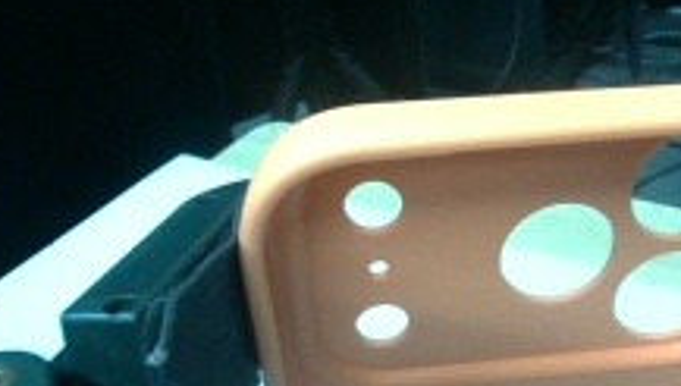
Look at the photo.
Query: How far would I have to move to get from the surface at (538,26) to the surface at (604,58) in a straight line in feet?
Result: 1.6 ft
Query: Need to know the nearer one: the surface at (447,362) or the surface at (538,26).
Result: The surface at (447,362)
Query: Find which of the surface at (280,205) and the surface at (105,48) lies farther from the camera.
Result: The surface at (105,48)
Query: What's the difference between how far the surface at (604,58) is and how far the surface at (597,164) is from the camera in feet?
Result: 5.9 ft
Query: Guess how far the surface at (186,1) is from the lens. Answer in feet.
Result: 4.6 ft
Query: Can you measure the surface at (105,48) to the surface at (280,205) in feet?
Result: 4.2 ft
